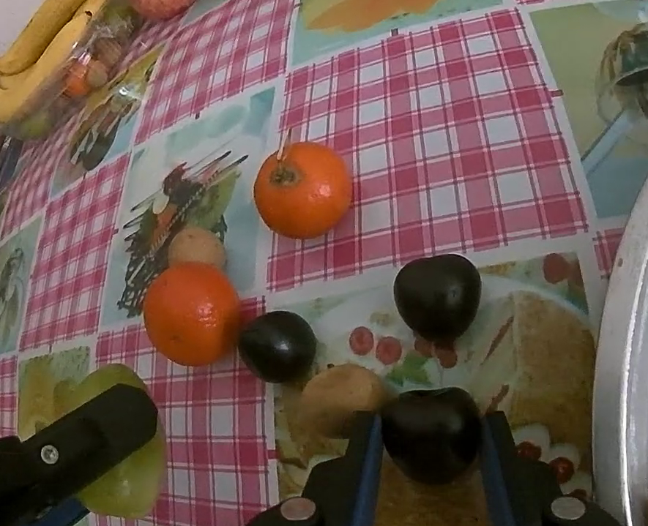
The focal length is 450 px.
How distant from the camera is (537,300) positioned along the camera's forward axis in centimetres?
12.7

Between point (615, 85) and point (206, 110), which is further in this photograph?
point (206, 110)

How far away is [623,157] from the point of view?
0.128 m

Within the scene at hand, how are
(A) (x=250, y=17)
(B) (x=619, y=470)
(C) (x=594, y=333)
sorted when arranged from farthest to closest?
(A) (x=250, y=17) > (C) (x=594, y=333) > (B) (x=619, y=470)

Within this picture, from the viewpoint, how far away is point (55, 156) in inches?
14.19

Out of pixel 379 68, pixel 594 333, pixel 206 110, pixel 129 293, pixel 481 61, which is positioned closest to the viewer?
pixel 594 333

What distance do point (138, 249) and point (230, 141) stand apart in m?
0.077

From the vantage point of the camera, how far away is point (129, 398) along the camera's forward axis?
0.388 feet

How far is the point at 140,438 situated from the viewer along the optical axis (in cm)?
11.3

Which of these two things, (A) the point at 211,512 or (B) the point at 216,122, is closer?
(A) the point at 211,512

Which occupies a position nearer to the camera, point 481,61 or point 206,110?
point 481,61

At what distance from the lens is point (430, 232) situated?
154 millimetres

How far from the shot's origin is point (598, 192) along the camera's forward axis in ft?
0.423

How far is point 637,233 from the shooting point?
9.0 cm

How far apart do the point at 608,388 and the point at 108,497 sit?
138 millimetres

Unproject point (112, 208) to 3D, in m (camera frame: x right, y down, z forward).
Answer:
(-0.139, -0.038, 0.268)

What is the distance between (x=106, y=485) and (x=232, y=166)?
15.6 centimetres

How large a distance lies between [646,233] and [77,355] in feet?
0.914

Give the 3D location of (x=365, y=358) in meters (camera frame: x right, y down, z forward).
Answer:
(0.014, 0.032, 0.149)

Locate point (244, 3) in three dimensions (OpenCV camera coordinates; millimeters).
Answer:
(-68, -190, 289)

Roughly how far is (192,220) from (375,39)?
0.127 meters

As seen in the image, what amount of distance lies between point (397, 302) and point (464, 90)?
0.317 ft

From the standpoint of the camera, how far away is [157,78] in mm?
303
